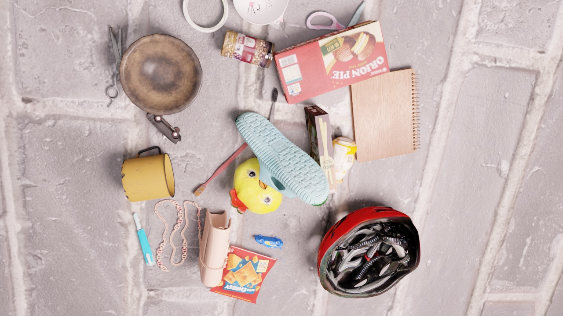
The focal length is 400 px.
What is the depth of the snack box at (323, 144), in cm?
93.6
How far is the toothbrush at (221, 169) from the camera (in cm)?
95.6
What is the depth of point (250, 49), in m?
0.831
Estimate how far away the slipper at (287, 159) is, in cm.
88.9
